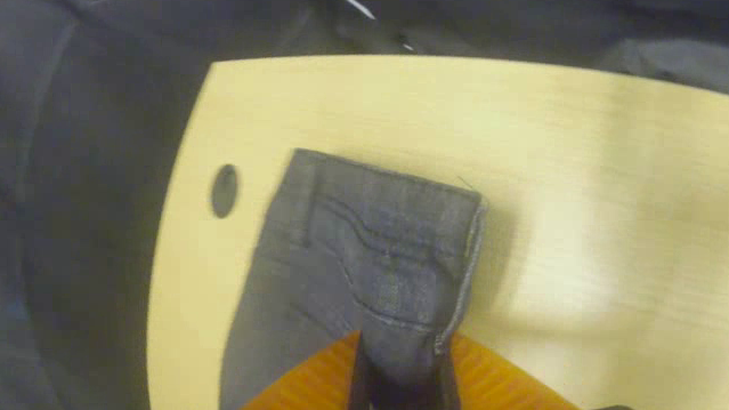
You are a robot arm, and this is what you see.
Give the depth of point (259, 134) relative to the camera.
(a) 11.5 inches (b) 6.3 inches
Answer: a
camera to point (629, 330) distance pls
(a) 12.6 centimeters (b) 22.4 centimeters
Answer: a
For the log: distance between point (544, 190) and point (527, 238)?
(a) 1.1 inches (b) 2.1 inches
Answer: a
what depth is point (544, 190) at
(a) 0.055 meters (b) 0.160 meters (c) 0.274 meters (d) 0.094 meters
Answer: b
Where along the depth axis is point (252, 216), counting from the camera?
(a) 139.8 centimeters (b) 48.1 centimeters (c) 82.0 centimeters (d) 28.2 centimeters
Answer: d
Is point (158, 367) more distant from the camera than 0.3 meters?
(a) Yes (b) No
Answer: a
